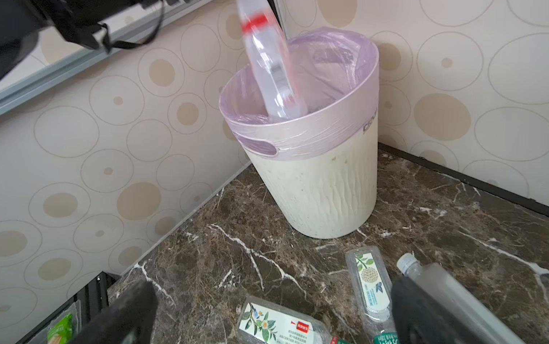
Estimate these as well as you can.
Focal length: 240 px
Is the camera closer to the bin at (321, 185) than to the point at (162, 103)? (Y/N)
Y
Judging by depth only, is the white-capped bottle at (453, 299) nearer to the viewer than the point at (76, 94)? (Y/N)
Y
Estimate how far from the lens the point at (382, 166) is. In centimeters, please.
roughly 58.1 cm
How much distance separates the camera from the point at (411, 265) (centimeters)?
roughly 38.9 cm
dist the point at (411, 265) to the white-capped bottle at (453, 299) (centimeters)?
roughly 6.2 cm
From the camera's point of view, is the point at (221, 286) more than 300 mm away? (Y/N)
Y
